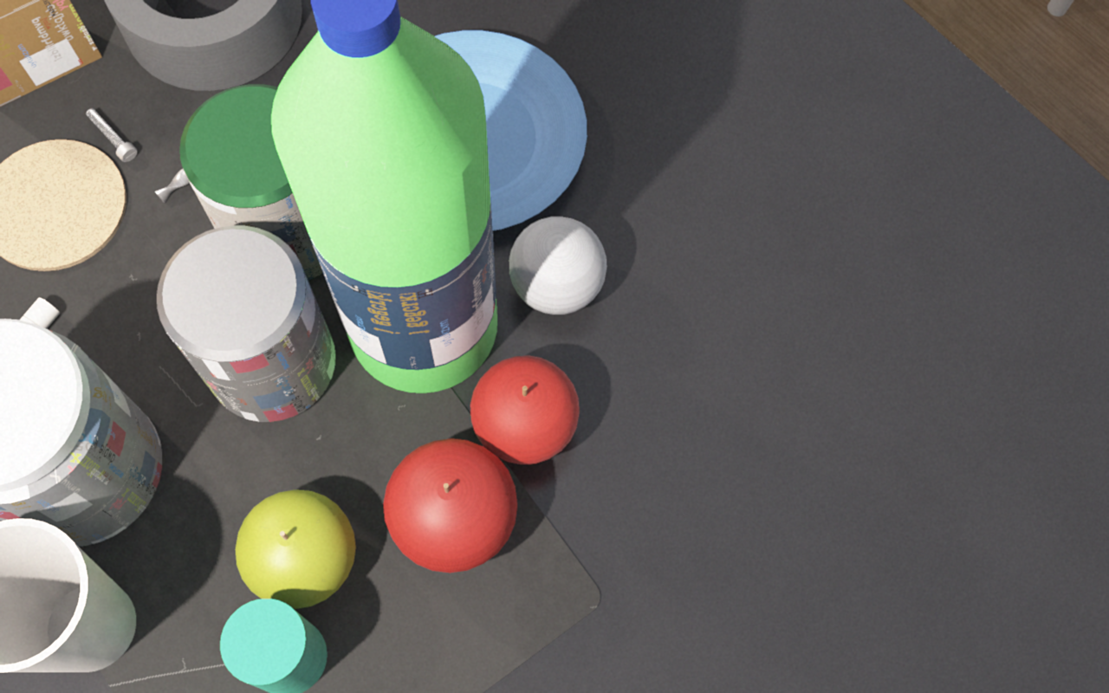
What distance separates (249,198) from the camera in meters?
0.620

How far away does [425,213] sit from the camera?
1.629ft

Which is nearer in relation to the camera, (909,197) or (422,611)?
(422,611)

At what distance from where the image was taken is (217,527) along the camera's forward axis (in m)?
0.670

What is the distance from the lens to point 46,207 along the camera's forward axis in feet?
2.402

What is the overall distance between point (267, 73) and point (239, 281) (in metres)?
0.226

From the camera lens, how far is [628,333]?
718mm

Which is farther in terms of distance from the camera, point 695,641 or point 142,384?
point 142,384

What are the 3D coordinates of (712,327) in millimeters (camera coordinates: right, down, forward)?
(94, -11, 721)

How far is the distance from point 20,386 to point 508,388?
0.784 ft

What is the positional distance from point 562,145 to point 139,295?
0.889 ft

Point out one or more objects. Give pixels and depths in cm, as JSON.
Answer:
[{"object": "ball", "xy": [557, 265], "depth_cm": 67.3}, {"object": "cup", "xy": [53, 603], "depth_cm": 64.6}]

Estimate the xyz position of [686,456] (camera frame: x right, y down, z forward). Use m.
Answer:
(0.076, 0.063, 0.693)

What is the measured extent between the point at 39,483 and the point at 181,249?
0.437 feet

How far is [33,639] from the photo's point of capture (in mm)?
625

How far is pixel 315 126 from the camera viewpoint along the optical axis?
0.465 metres

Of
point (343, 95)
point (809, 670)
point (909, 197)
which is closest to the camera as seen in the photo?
point (343, 95)

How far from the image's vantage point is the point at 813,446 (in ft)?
2.285
